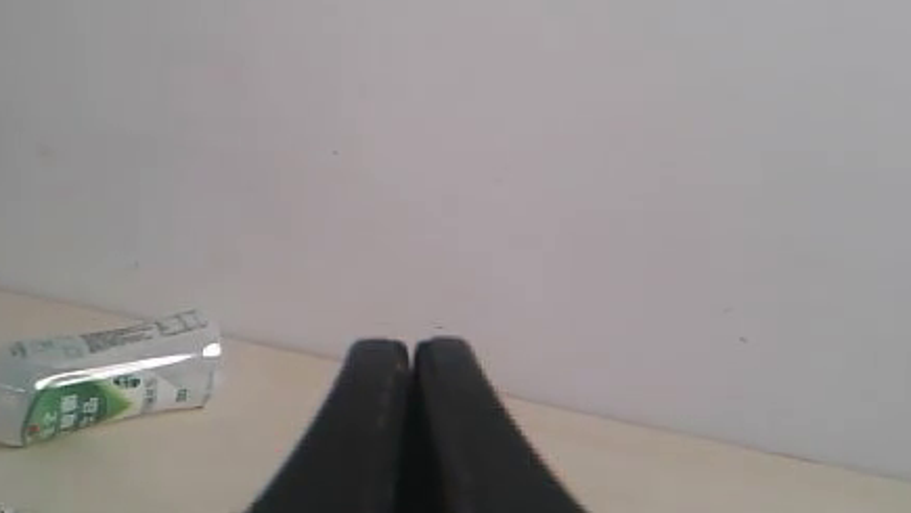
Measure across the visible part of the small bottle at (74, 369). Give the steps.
Actual size ≈ 5.7 cm
Edges: (68, 336), (86, 426)
Apparent size = √((86 - 68)² + (426 - 336)²) = 92 px
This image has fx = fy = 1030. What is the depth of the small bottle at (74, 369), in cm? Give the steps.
Depth = focal length · actual size / apparent size = 1030 · 5.7 / 92 = 63.8 cm
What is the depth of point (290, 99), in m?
0.737
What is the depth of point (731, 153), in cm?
67.3
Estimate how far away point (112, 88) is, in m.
0.769
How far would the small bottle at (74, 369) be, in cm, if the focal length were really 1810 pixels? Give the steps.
Depth = focal length · actual size / apparent size = 1810 · 5.7 / 92 = 112.1 cm
